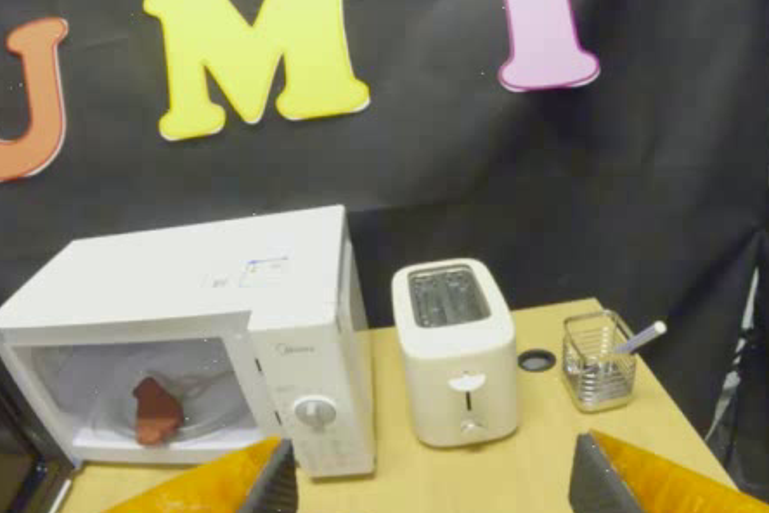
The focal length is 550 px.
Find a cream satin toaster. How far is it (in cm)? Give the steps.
Position in the image: (447, 307)
Edges: (405, 361), (515, 341)
Apparent size = sqrt((515 - 405)^2 + (361 - 341)^2) = 112 px
True size ≈ 11.7 cm
Distance = focal length * true size / apparent size = 550 * 11.7 / 112 = 57.5 cm
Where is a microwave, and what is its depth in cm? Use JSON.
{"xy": [208, 307], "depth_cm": 49.5}
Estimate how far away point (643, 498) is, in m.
0.101
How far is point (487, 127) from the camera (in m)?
0.872
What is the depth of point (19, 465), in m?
0.456
